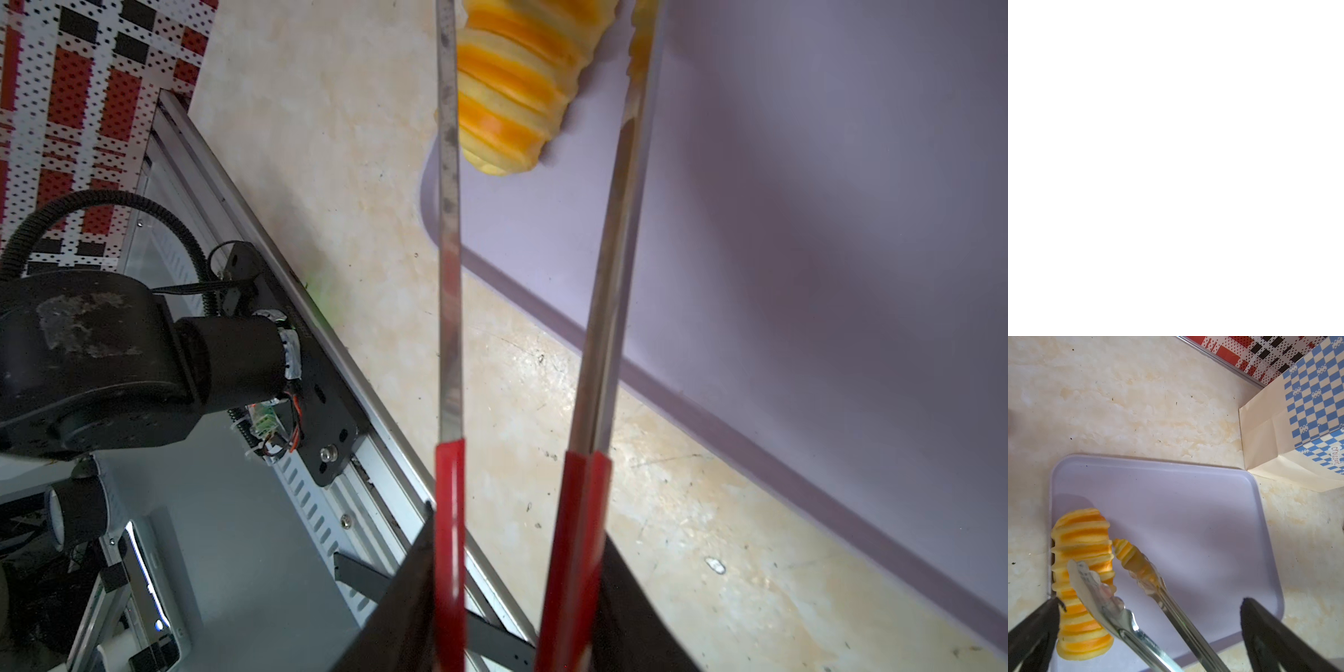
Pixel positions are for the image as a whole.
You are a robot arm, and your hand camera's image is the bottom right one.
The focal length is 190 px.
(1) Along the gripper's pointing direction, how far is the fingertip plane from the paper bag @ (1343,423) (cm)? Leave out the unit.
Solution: 21.9
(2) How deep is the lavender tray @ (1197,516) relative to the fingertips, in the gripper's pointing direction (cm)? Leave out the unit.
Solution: 21.6
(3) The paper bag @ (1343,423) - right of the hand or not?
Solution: yes
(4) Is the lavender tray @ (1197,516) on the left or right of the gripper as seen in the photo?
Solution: right
